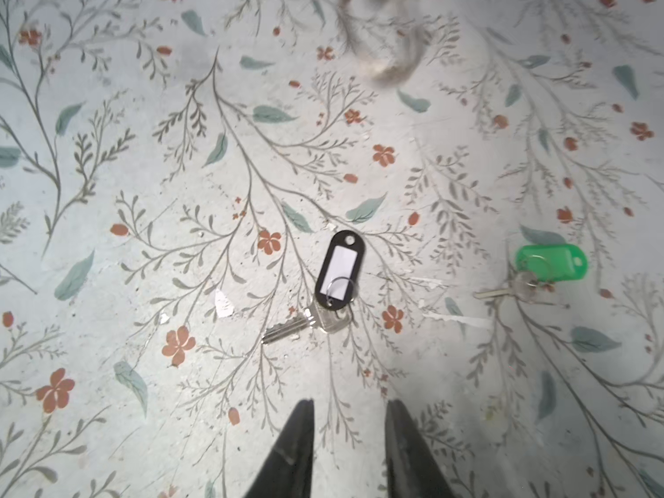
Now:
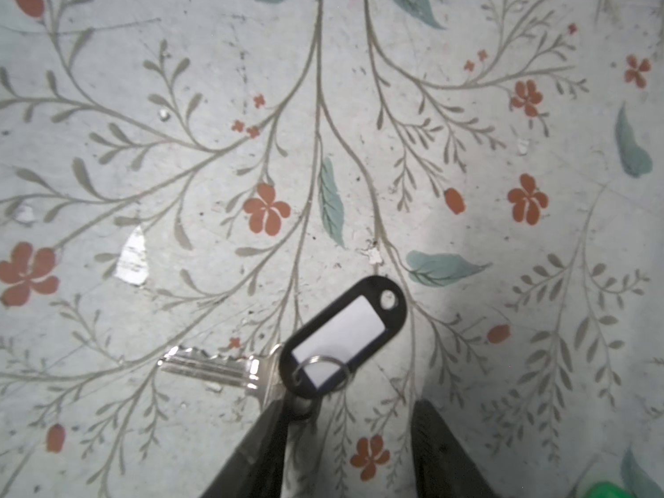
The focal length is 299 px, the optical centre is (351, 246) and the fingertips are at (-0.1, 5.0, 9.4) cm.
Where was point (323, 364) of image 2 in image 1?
[338, 283]
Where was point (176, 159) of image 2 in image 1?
[216, 248]
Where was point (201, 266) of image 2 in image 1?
[255, 286]
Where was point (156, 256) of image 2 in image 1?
[232, 296]
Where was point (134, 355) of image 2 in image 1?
[248, 348]
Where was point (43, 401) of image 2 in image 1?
[217, 401]
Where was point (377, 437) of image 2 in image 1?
[390, 307]
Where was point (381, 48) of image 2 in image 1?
[276, 143]
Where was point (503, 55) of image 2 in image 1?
[330, 108]
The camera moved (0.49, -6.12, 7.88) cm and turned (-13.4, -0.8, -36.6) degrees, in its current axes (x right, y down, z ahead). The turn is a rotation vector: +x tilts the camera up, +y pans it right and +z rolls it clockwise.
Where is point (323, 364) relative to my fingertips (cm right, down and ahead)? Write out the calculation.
Match in image 1: (338, 283)
Lens distortion: small
Corrected for the turn = (338, 283) rotated by (13.4, 0.8, 36.6) degrees = (344, 204)
Parallax in y = 204 − 364 = -160 px
Pixels from centre = 204 − 246 = -42 px
Depth = (focal length × move down − pixels from centre × move ahead) ÷ parallax = (299 × (-6.12) − (-42) × 7.88) ÷ (-160) = (-1829.88 − (-330.96)) ÷ (-160) = -1498.92 ÷ (-160) = 9.4 cm
Right of the camera ≈ -0.9 cm
Down from the camera ≈ 3.5 cm
Offset = (right, down, depth) − fingertips = (-0.9, 3.5, 9.4) − (-0.1, 5.0, 9.4) = (-0.8, -1.5, 0.0) cm
If I closed now, would that point be between the fingertips? maybe
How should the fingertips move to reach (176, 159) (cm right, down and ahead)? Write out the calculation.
Match in image 1: (216, 248)
Lens distortion: small
Corrected for the turn = (216, 248) rotated by (13.4, 0.8, 36.6) degrees = (262, 97)
Parallax in x = 262 − 176 = 86 px
Pixels from centre = 262 − 351 = -89 px
Depth = (focal length × move right − pixels from centre × move ahead) ÷ parallax = (299 × 0.49 − (-89) × 7.88) ÷ 86 = (146.51 − (-701.32)) ÷ 86 = 847.83 ÷ 86 = 9.9 cm
Right of the camera ≈ -5.7 cm
Down from the camera ≈ -2.7 cm
Offset = (right, down, depth) − fingertips = (-5.7, -2.7, 9.9) − (-0.1, 5.0, 9.4) = (-5.6, -7.7, 0.5) cm
If I closed now, would that point be between the fingertips? no
